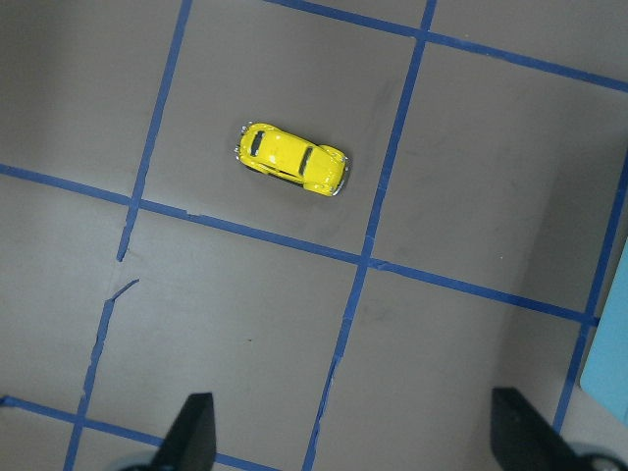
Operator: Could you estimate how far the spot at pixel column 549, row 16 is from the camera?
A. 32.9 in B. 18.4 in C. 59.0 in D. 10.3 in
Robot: B
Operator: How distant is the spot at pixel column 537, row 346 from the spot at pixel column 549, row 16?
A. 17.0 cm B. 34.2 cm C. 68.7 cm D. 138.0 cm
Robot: B
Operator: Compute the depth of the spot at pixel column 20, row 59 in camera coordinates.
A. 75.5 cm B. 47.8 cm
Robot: B
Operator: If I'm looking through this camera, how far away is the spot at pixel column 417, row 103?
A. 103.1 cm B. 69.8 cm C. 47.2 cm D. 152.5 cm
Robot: C
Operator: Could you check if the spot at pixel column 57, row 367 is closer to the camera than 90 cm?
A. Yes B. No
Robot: A
